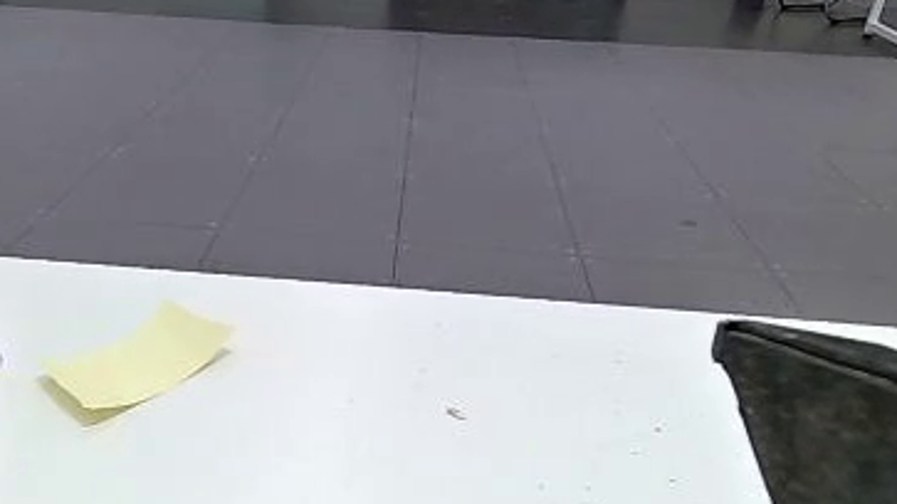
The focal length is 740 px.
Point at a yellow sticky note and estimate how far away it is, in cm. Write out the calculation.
Position in the image: (179, 342)
Edges: (73, 395), (213, 322)
Size in the image = √((213 − 73)² + (395 − 322)²) = 158 px
Actual size ≈ 8.2 cm
Distance from the camera = focal length × actual size / size in the image = 740 × 8.2 / 158 = 38.4 cm
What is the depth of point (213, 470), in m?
0.32
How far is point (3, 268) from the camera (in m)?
0.46
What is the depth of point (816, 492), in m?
0.08
